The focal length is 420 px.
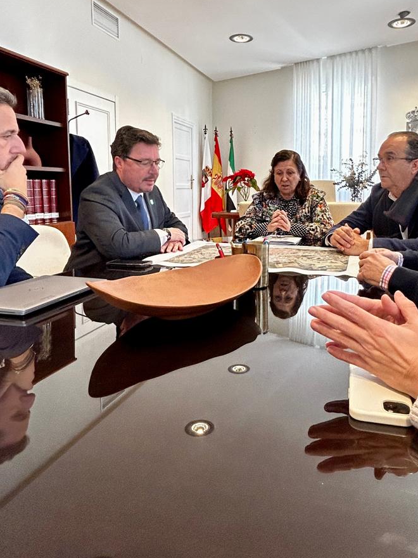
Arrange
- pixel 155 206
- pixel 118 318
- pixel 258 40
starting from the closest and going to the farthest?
pixel 118 318
pixel 155 206
pixel 258 40

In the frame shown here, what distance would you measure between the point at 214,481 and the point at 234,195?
627 centimetres

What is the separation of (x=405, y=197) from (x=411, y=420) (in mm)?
2029

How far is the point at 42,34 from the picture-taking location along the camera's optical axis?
122 inches

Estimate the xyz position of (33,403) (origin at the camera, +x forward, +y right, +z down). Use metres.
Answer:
(0.53, -0.20, 0.14)

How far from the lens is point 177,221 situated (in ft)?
9.22

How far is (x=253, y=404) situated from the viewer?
1.67ft

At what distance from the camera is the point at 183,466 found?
1.33ft

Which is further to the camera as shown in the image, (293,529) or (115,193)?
(115,193)

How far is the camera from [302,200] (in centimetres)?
296

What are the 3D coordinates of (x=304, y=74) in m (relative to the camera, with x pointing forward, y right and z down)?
(5.49, 1.34, -2.88)

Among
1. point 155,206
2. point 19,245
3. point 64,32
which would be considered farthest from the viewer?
point 64,32

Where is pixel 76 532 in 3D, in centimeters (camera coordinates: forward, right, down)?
(34, -9, 18)

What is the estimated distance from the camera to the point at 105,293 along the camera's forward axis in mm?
750

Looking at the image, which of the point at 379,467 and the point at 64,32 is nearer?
the point at 379,467

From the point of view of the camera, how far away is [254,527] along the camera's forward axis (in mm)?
332

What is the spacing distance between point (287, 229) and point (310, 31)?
3077 millimetres

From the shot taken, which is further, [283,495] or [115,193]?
[115,193]

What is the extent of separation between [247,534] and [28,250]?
5.20ft

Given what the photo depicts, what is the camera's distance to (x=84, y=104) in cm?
365

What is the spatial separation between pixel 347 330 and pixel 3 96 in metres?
1.38

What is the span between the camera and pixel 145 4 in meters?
3.78

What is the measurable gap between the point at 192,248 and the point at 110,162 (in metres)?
2.58
